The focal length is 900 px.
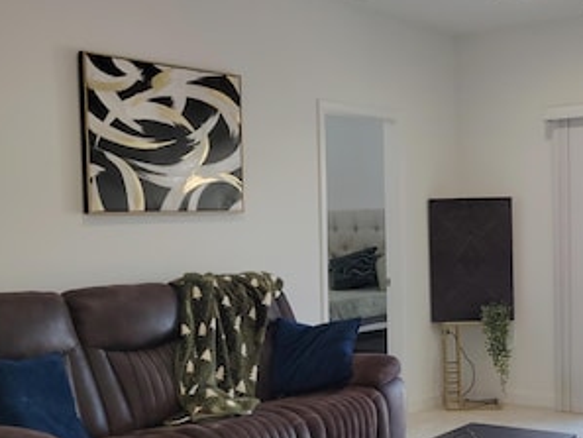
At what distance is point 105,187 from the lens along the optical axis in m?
4.42

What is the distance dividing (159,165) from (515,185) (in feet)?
9.23

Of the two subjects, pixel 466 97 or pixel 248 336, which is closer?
pixel 248 336

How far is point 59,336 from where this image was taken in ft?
12.7

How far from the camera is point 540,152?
245 inches

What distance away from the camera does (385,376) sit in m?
4.36

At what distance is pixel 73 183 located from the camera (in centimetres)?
434

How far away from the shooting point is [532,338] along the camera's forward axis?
246 inches

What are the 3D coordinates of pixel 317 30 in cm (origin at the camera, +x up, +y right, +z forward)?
(115, 16, 558)

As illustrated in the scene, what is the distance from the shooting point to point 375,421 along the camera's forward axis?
166 inches

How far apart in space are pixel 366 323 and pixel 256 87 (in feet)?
9.15

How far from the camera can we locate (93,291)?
4.15 m

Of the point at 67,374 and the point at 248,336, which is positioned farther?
the point at 248,336

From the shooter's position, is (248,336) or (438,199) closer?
(248,336)

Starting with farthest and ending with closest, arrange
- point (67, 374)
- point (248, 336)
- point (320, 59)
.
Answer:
point (320, 59) > point (248, 336) > point (67, 374)

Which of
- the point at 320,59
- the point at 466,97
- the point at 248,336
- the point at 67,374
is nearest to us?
the point at 67,374

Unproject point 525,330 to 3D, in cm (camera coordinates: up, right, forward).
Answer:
(-80, 166, 628)

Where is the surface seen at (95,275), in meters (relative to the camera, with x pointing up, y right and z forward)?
(-0.27, -0.91, 4.43)

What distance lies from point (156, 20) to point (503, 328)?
3104 mm

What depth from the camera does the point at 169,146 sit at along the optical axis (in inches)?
185

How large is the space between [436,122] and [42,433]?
4.02 m

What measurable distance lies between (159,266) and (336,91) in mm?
1718

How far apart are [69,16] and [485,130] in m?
3.26
